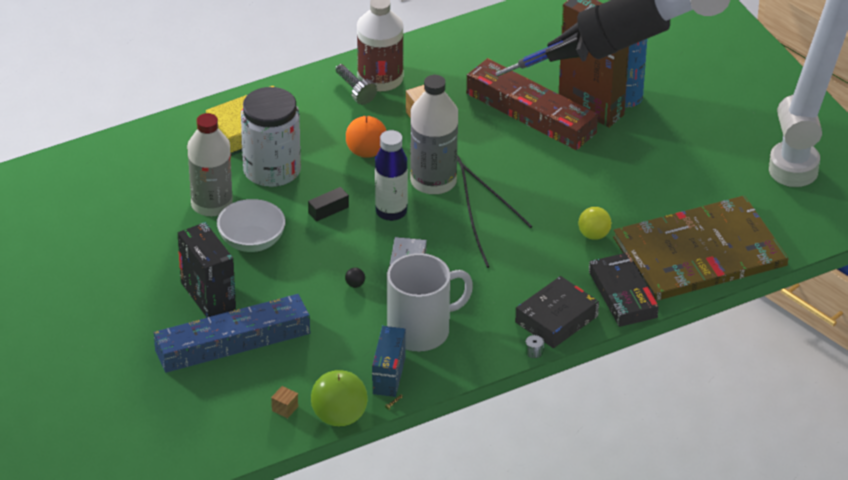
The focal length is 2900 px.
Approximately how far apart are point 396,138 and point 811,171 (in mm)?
608

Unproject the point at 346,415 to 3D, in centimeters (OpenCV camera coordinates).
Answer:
(-10.1, 22.9, 378.4)

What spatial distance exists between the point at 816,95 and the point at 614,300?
42.3 centimetres

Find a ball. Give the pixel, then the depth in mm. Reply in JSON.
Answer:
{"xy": [355, 277], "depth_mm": 3998}

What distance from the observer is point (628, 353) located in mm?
5061

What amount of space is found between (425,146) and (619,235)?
302 millimetres

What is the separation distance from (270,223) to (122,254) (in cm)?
21.3

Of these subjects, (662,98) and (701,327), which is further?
(701,327)

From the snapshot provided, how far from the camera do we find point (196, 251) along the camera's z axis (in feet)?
12.884

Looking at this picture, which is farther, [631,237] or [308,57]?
[308,57]

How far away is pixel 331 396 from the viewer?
377.8 cm

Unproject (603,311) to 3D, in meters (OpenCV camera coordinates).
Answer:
(0.247, 0.098, 3.986)

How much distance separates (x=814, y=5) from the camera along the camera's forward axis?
4.901 meters

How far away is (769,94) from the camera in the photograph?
4331mm

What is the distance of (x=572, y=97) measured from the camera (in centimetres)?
428.7

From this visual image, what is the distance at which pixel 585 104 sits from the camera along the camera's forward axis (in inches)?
168.36

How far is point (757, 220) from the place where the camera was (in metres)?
4.103

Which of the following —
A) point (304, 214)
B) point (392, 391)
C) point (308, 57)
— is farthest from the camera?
point (308, 57)
